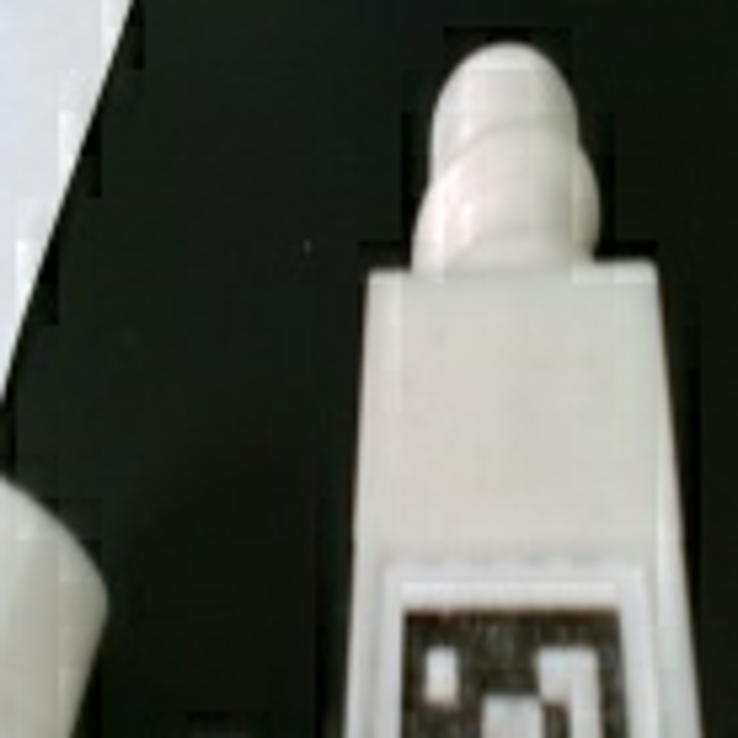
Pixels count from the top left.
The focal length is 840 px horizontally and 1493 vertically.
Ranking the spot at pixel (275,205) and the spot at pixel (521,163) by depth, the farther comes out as the spot at pixel (275,205).
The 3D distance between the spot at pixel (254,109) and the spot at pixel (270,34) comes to 0.4 inches.
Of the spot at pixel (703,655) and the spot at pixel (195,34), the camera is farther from the spot at pixel (195,34).
